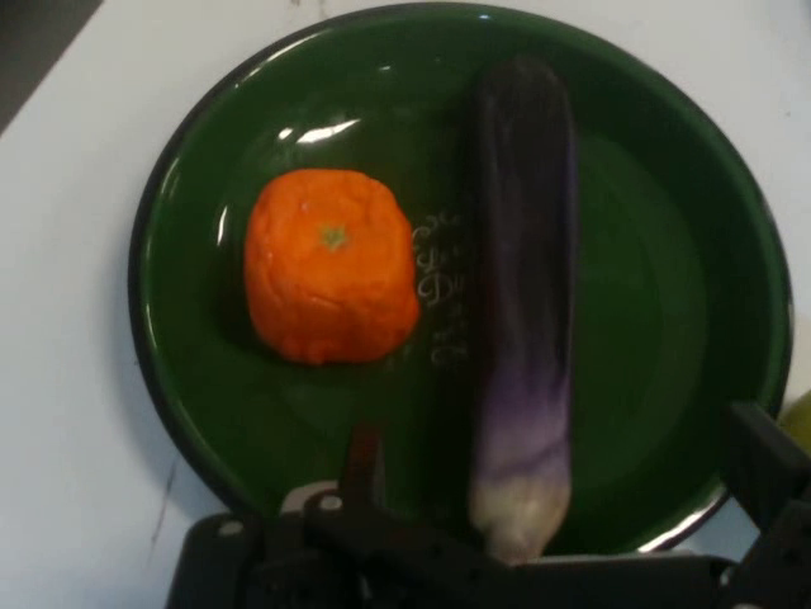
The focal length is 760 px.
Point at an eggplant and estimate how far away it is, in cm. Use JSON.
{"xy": [525, 123], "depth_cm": 27.3}
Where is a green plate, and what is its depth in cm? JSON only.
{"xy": [682, 330], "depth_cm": 27.6}
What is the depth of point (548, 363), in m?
0.239
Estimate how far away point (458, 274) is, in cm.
28.6
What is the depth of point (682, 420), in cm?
25.8
